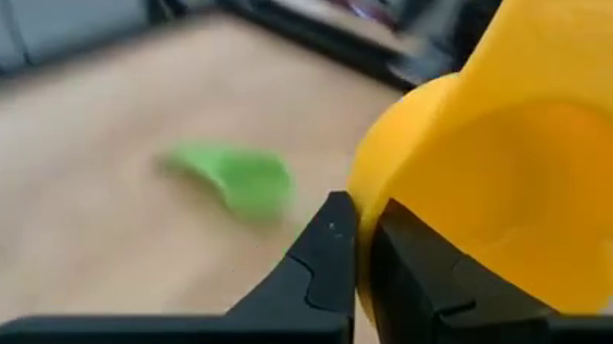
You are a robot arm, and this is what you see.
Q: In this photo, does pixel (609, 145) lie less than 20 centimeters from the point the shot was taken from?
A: Yep
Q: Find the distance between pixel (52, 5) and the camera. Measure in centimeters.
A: 255.4
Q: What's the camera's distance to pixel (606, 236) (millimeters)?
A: 121
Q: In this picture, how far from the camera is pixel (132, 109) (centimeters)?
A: 51.2
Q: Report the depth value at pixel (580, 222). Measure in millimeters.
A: 123
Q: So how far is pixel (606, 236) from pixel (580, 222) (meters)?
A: 0.006
